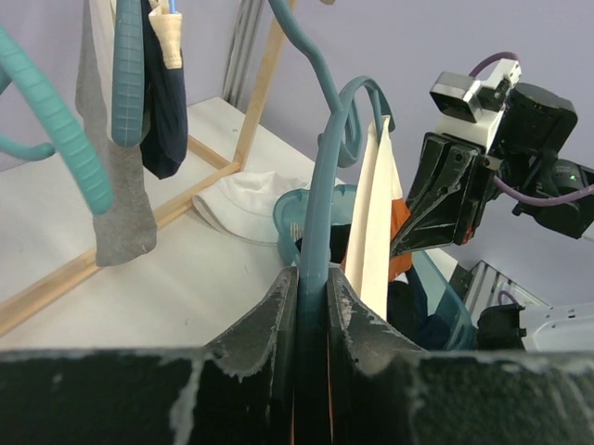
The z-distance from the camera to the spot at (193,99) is 37 in.
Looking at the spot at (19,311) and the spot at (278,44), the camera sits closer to the spot at (19,311).
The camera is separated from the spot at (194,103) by 38 in.
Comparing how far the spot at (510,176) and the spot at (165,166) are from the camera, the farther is the spot at (510,176).
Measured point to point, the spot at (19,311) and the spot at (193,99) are 24 in apart.
